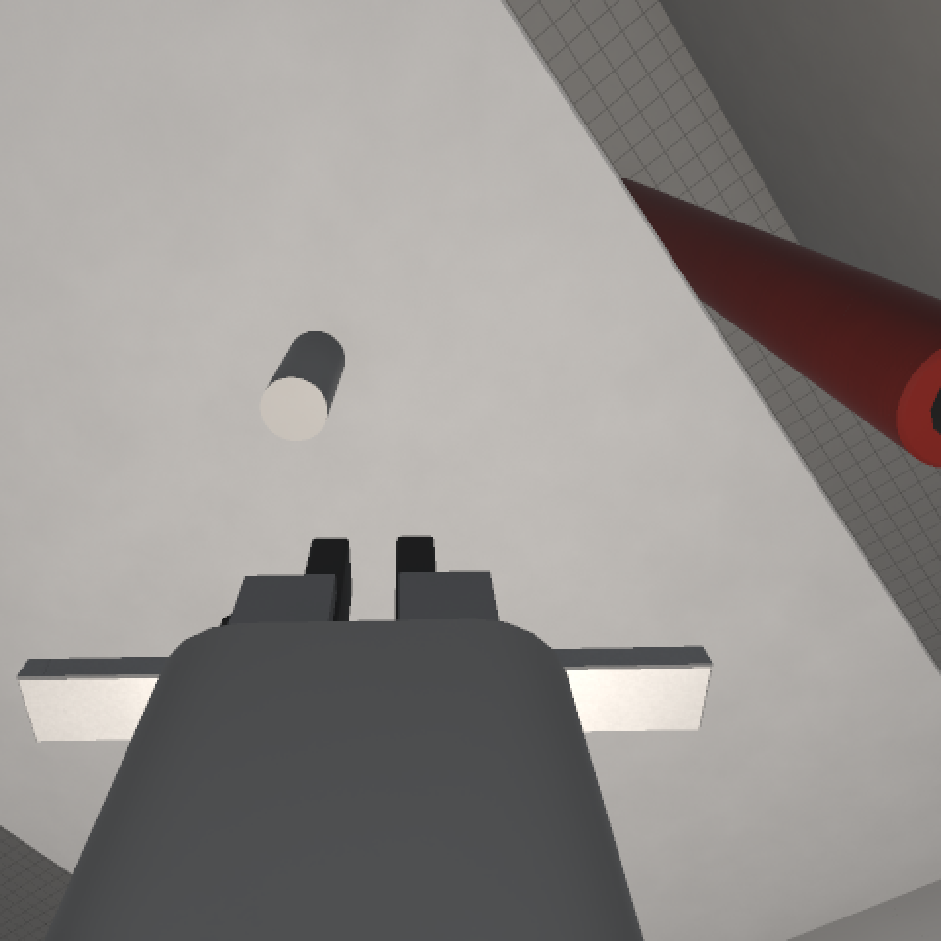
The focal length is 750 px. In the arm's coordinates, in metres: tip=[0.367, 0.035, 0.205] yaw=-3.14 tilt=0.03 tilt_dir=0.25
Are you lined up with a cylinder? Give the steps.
Cylinder: pixel (304, 387)
Where the gripper would land: (408, 292)
Error right in the image ≈ -0.052 m
Error up in the image ≈ -0.027 m
Image right, in the arm's axes = (cos(yaw), sin(yaw)) = (cos(-3.14), sin(-3.14)) = (-1.000, -0.002)
Image up, in the arm's axes = (-sin(yaw), cos(yaw)) = (0.002, -1.000)
Move = error right * image right + error up * image up = -0.052 * (-1.000, -0.002) + (-0.027) * (0.002, -1.000) = (0.052, 0.027) m
New position = tip + move = (0.367, 0.035) + (0.052, 0.027) = (0.419, 0.062) m
Length of the move = sqrt(0.052^2 + 0.027^2) = 0.059 m
Lined up (within 0.02 m)? 0.059 >= 0.02, so no
